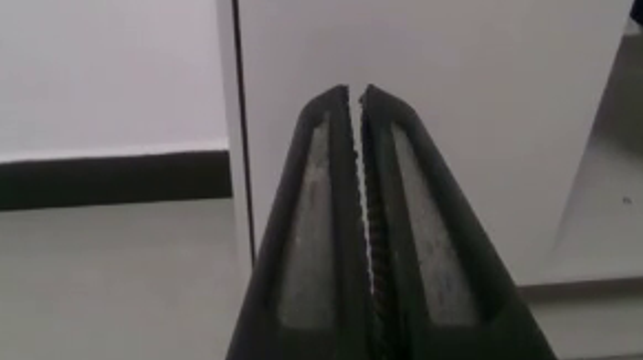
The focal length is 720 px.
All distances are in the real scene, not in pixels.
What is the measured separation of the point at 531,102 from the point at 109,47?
0.406m

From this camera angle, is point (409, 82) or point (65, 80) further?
point (65, 80)

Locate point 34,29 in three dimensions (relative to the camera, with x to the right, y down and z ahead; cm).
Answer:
(-26.7, -14.0, 65.4)

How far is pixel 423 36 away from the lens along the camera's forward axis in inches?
15.93

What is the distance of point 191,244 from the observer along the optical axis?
0.761 meters

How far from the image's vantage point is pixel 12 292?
71.6 cm

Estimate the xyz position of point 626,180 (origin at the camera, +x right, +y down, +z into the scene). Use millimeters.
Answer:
(276, -1, 667)

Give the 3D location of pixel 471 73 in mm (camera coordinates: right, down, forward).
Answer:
(88, -63, 430)

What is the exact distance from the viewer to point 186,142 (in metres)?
0.762

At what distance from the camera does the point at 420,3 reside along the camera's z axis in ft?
1.277

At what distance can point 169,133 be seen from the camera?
2.462 feet

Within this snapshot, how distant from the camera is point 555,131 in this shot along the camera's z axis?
1.553 ft

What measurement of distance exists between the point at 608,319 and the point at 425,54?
39.7 centimetres

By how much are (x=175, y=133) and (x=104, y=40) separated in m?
0.128

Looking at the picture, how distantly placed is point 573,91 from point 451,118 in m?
0.078

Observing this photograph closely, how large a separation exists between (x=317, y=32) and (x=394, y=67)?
0.053 m

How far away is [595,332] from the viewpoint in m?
0.683

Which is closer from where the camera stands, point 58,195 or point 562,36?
point 562,36

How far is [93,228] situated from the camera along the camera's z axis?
773mm

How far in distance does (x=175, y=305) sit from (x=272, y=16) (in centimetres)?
41.1

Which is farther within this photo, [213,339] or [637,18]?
[213,339]
